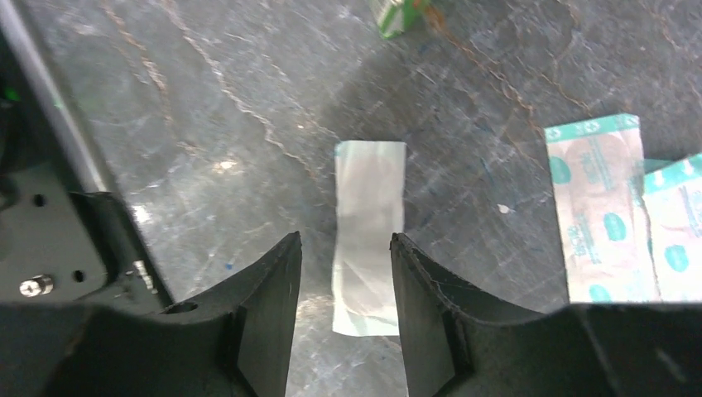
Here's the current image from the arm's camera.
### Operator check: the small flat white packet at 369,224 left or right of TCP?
right

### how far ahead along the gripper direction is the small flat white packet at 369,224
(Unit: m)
0.012

